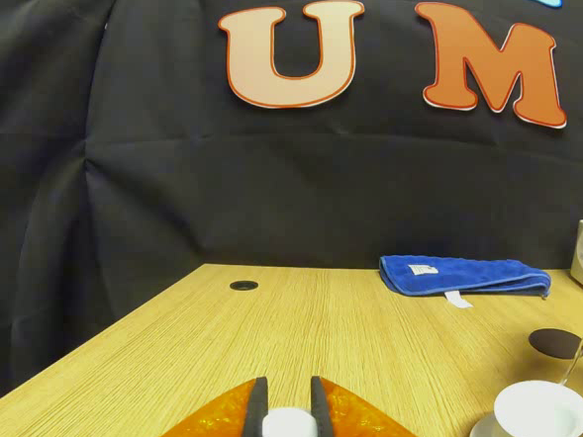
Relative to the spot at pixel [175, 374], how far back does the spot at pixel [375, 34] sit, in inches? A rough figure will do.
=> Around 11 inches deeper.
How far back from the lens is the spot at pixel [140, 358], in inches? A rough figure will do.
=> Somewhere near 12 inches.
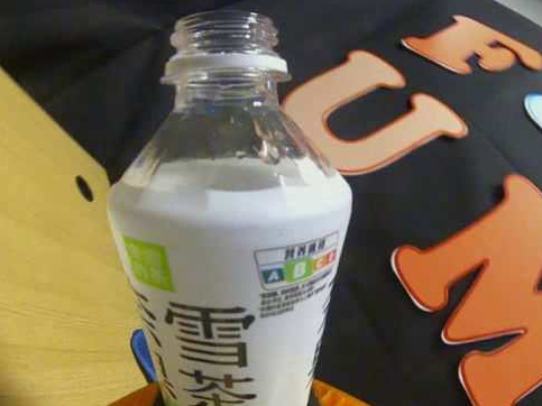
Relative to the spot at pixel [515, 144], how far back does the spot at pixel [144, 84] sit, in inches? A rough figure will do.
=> Around 7 inches deeper.
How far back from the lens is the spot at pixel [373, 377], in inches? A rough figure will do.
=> Somewhere near 16 inches.
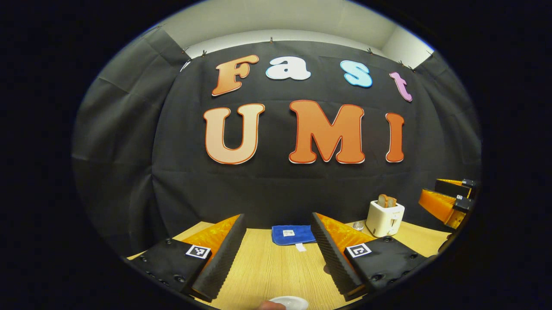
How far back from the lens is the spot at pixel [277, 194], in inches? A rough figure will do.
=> Somewhere near 24 inches.
